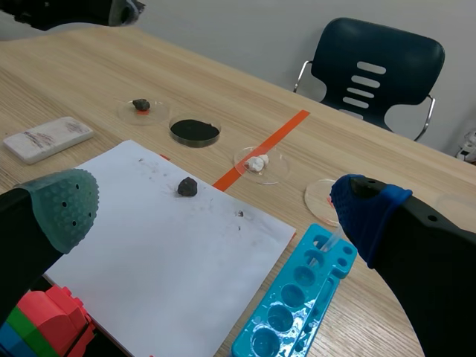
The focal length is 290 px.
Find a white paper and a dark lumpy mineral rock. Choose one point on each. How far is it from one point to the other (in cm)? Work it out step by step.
White paper: at (167, 268), depth: about 31.2 cm
Dark lumpy mineral rock: at (187, 187), depth: about 38.9 cm
Offset in the image plane: about 8.4 cm
Depth offset = 38.9 - 31.2 = 7.7 cm
Straight-line distance = sqrt(offset in the image plane^2 + depth offset^2) = sqrt(8.4^2 + 7.7^2) = 11.4 cm
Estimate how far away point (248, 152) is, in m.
0.486
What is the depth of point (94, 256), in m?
0.310
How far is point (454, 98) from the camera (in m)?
1.453
